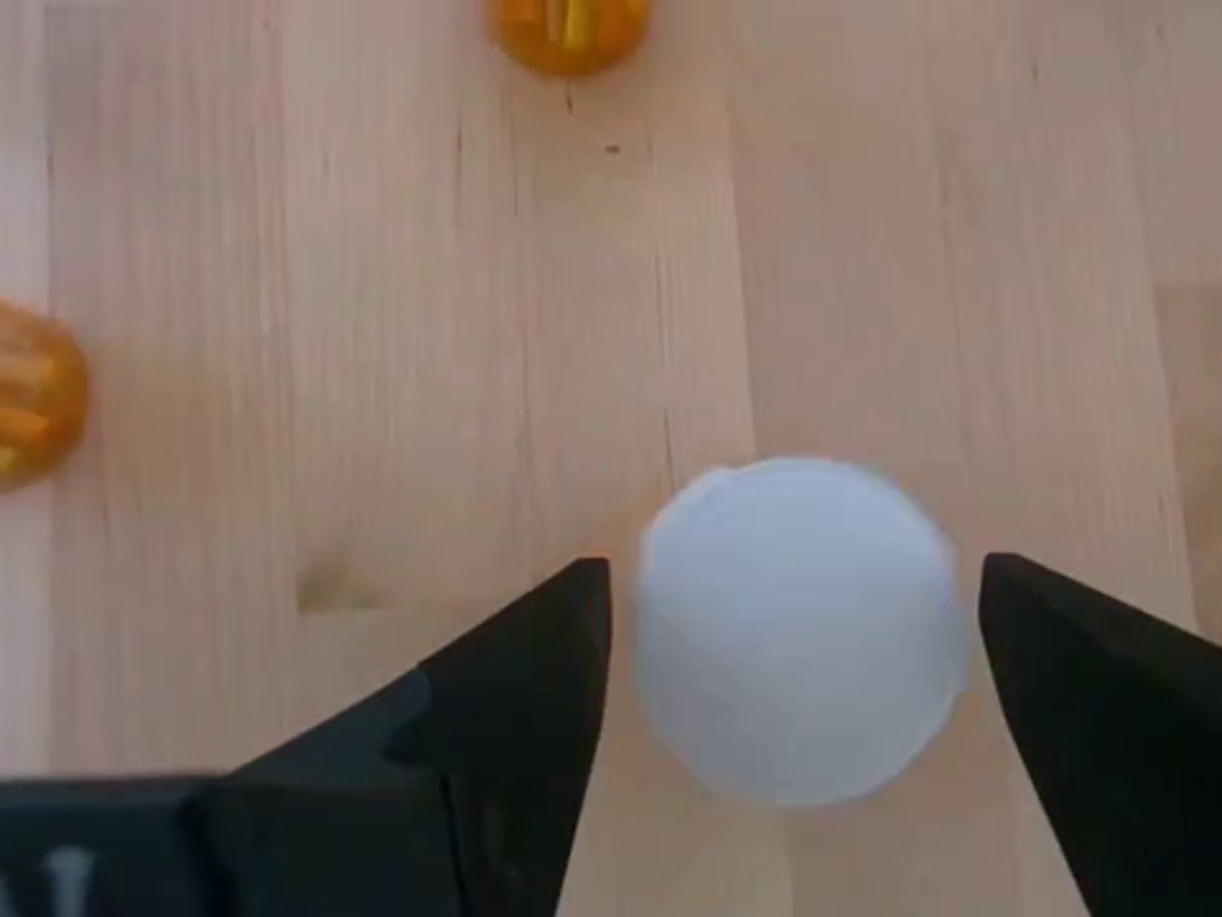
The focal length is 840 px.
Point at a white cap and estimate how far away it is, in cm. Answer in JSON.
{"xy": [800, 635], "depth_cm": 10.9}
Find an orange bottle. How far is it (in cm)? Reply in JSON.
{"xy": [3, 365], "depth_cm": 15.1}
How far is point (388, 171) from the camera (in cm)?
17.4
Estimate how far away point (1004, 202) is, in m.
0.186
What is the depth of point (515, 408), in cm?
17.2
